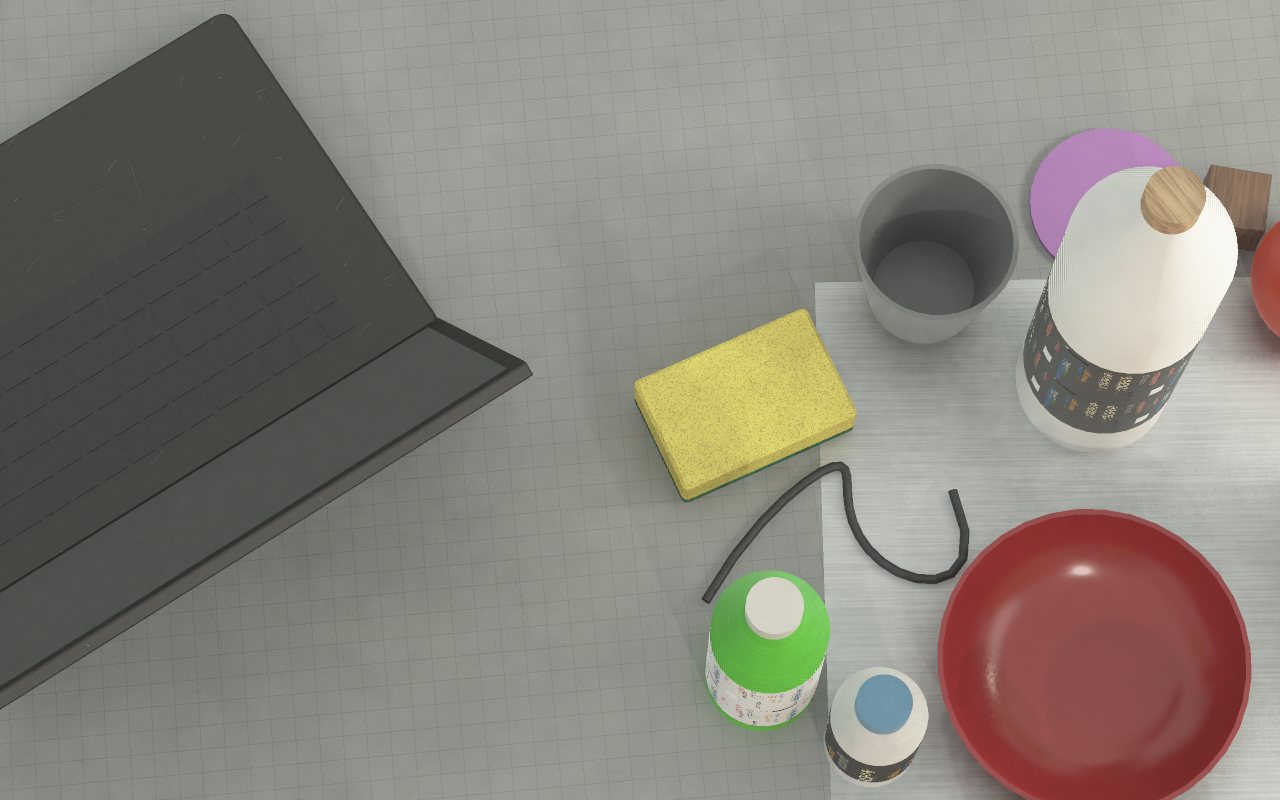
How far away does the block at pixel column 1242, row 201 sit from the point where this was shot?

1.99 m

How far are the block at pixel column 1242, row 201 and the bottle at pixel column 766, row 650 from each other?

0.42 m

What is the distance between the camera and the spot at pixel column 870, row 786?

1.92 m

Taking depth into account, what's the distance between the spot at pixel column 159, row 405 and the cup at pixel column 934, row 250?

0.46 m

